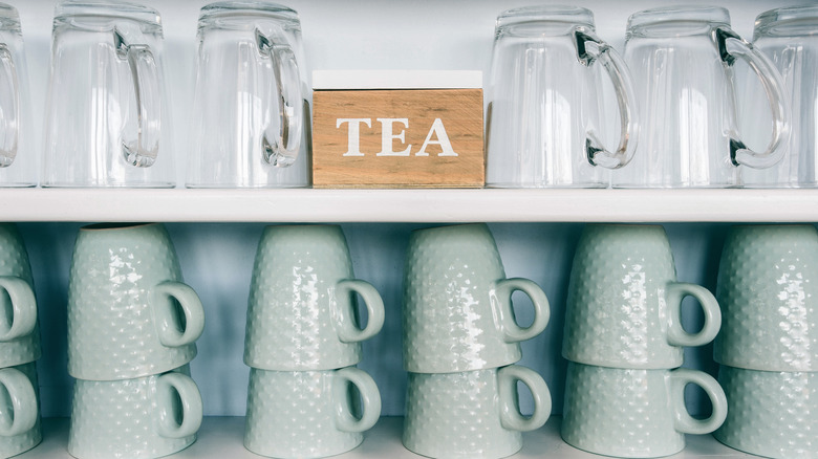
The clear glass mug at [553, 102] sits 78.4 cm from the camera.
The mug handle at [773, 97] sits 72.5 cm from the camera.
The wooden tea box sits 75.7 cm from the camera.
The spot at [149, 240] sits 77.9 cm from the camera.
